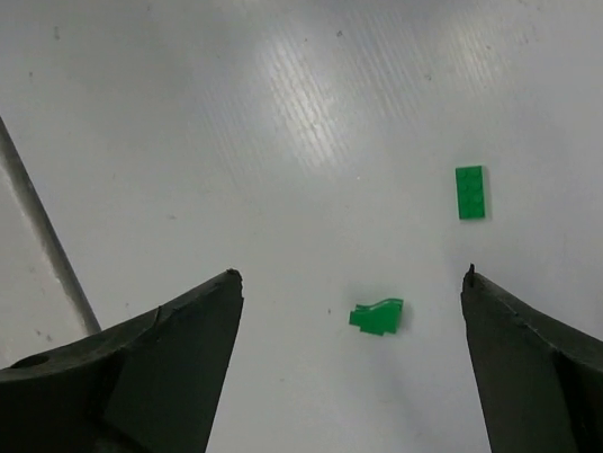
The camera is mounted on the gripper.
Is the pixel column number of the flat green plate @ <470, 192> lower than that of the image's centre column? -> no
If a marble started at the flat green plate @ <470, 192> and rolled straight toward the right edge of the photo, would it cross the photo's centre line? -> no
